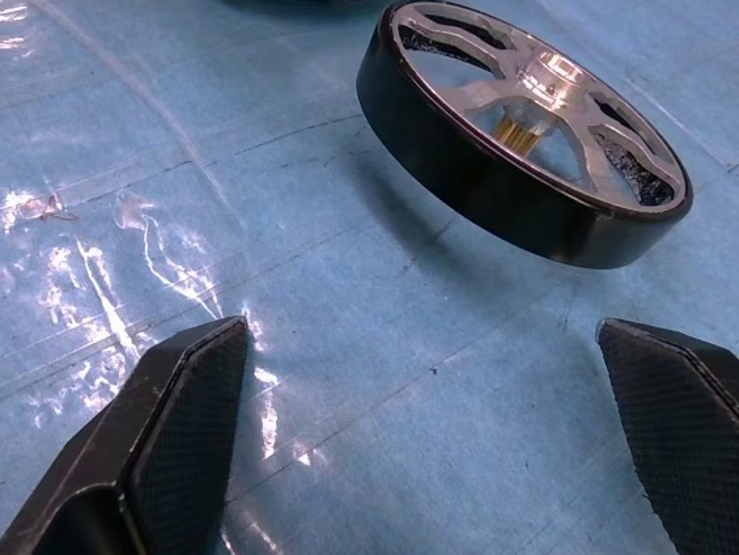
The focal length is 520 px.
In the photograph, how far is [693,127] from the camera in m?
0.181

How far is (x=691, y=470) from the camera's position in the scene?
7.5cm

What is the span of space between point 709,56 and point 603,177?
0.157 meters

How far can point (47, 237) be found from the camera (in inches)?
4.42

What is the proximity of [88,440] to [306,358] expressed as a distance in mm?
50

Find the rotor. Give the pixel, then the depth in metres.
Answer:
(529, 130), 0.128 metres

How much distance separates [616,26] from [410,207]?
5.77 inches

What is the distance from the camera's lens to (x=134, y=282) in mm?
110

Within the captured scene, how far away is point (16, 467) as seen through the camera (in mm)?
85

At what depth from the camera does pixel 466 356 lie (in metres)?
0.113

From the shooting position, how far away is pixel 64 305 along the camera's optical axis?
104 mm

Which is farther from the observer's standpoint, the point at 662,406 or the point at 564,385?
the point at 564,385

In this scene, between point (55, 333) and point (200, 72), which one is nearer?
point (55, 333)

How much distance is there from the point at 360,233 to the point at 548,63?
61 millimetres

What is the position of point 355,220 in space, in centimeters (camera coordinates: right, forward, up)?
(-0.4, 12.9, 1.4)

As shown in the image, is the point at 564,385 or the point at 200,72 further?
the point at 200,72

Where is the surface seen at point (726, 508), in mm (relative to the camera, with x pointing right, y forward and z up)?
(47, 67, -30)

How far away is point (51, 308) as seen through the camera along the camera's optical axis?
10.3cm
